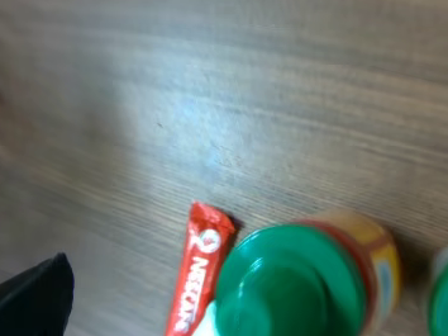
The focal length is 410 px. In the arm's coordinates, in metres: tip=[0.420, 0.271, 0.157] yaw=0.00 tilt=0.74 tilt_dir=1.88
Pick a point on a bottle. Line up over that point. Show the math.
Bottle: at (309, 278)
Spot straight below the gripper: (301, 270)
Gap right in the picture ≈ 0.002 m
Gap up in the picture ≈ -0.002 m
Picture right, in the arm's axes = (cos(yaw), sin(yaw)) = (cos(0.00), sin(0.00)) = (1.000, 0.000)
Picture up, in the arm's axes = (-sin(yaw), cos(yaw)) = (0.000, 1.000)
Move = gap right × picture right + gap up × picture up = 0.002 × (1.000, 0.000) + (-0.002) × (0.000, 1.000) = (0.002, -0.002) m
New position = tip + move = (0.420, 0.271) + (0.002, -0.002) = (0.422, 0.269) m
Distance to move = √(0.002² + (-0.002)²) = 0.003 m
Lined up before the move (within 0.02 m)? 0.003 < 0.02, so yes
